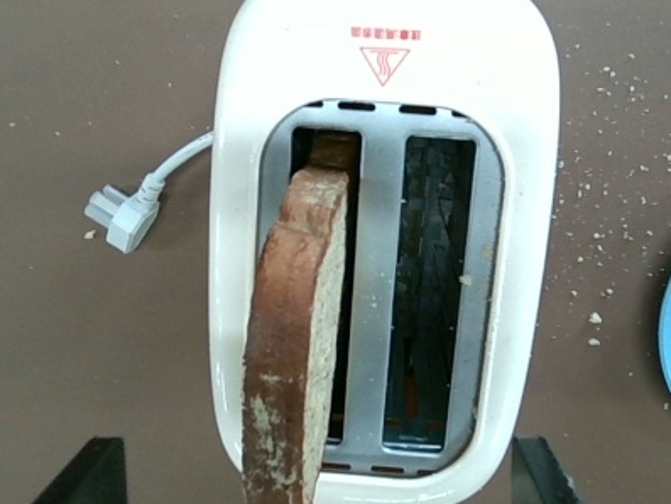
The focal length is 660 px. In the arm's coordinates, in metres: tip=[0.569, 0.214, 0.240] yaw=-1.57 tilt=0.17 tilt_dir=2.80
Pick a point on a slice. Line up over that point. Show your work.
Slice: pixel (294, 350)
Going straight down, the gripper lands at: (348, 304)
Error right in the picture ≈ -0.009 m
Error up in the picture ≈ 0.017 m, ignoring height (the point only appears below the landing spot because of the viewpoint)
Picture right, in the arm's axes = (cos(yaw), sin(yaw)) = (cos(-1.57), sin(-1.57)) = (0.001, -1.000)
Picture up, in the arm's axes = (-sin(yaw), cos(yaw)) = (1.000, 0.001)
Move = error right * picture right + error up * picture up = -0.009 * (0.001, -1.000) + 0.017 * (1.000, 0.001) = (0.017, 0.009) m
Goal = tip + move = (0.569, 0.214) + (0.017, 0.009) = (0.586, 0.223) m
Distance to move = sqrt(0.017^2 + 0.009^2) = 0.019 m
Lined up to begin with (within 0.02 m)? 0.019 < 0.02, so yes
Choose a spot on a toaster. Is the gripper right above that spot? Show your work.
Toaster: pixel (519, 127)
Going straight down, the gripper lands at: (348, 304)
Error right in the picture ≈ 0.063 m
Error up in the picture ≈ 0.068 m
Picture right, in the arm's axes = (cos(yaw), sin(yaw)) = (cos(-1.57), sin(-1.57)) = (0.001, -1.000)
Picture up, in the arm's axes = (-sin(yaw), cos(yaw)) = (1.000, 0.001)
Move = error right * picture right + error up * picture up = 0.063 * (0.001, -1.000) + 0.068 * (1.000, 0.001) = (0.068, -0.063) m
Goal = tip + move = (0.569, 0.214) + (0.068, -0.063) = (0.637, 0.151) m
Distance to move = sqrt(0.068^2 + (-0.063)^2) = 0.093 m
Lined up (within 0.02 m)? 0.093 >= 0.02, so no
